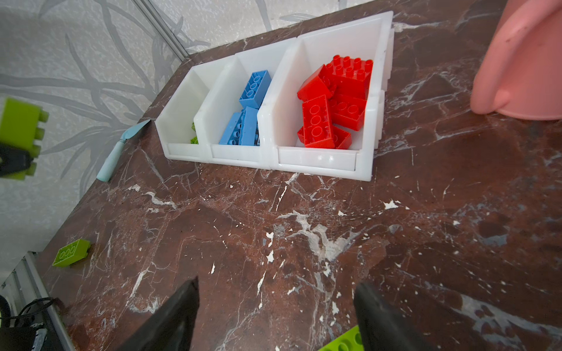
Weighing the spot at column 62, row 303 against the spot at column 423, row 97 for camera distance, the nearer is the spot at column 423, row 97.
The distance from the camera to the spot at column 77, row 96 minus the distance to the spot at column 355, row 74 comes out to 30.3cm.
In this photo, of the spot at column 141, row 299 and the spot at column 56, row 49, the one closer to the camera is the spot at column 141, row 299.
From the lens, the spot at column 42, row 143 is about 51.4cm away.
